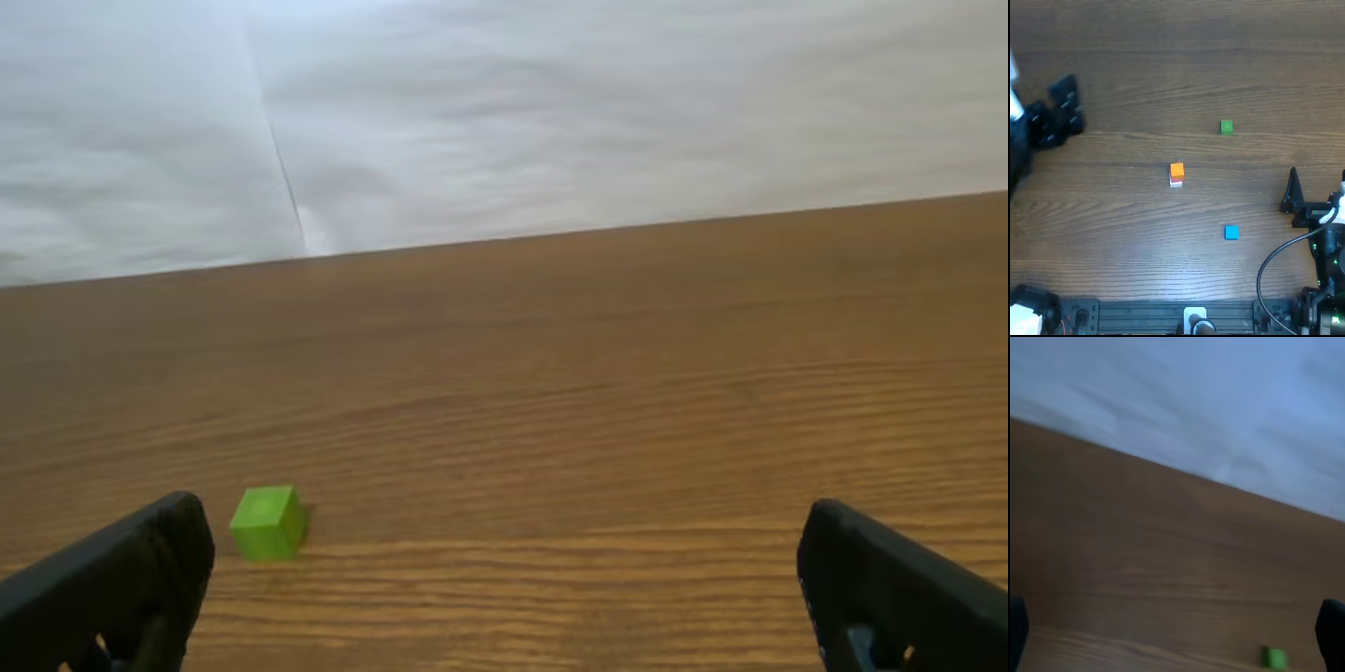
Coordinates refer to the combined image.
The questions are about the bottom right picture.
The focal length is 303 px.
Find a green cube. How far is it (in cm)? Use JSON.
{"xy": [1275, 657], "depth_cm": 47.5}
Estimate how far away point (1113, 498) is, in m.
0.585
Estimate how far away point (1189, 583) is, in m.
0.528
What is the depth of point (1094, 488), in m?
0.583
